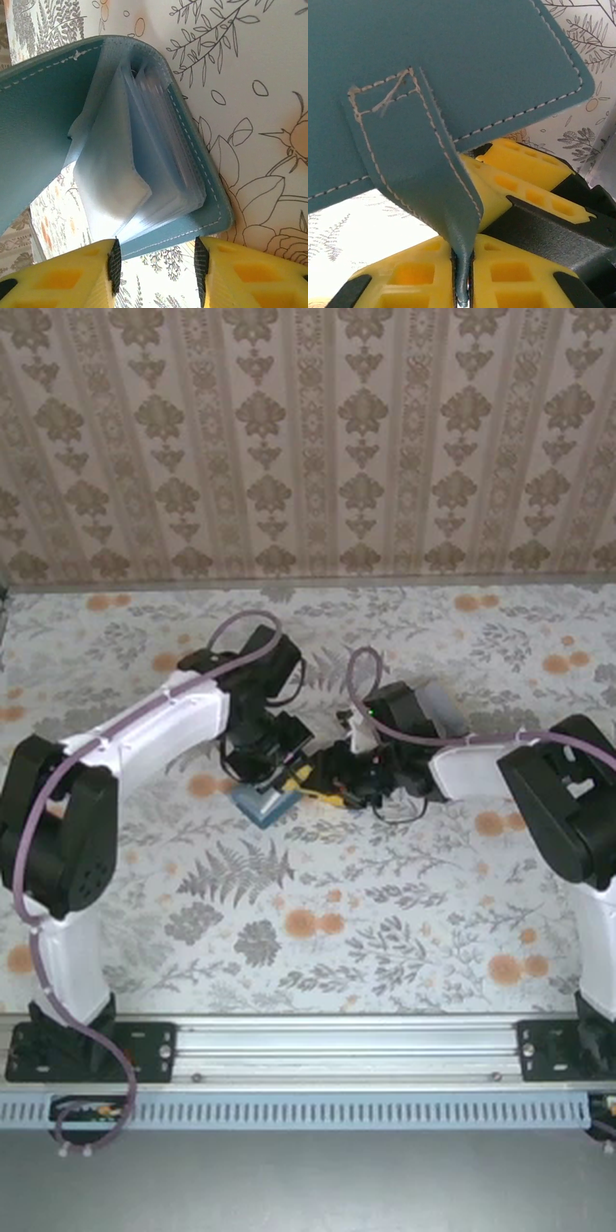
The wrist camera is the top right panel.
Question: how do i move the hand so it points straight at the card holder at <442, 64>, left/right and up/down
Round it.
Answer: Left by 1 cm / up by 6 cm

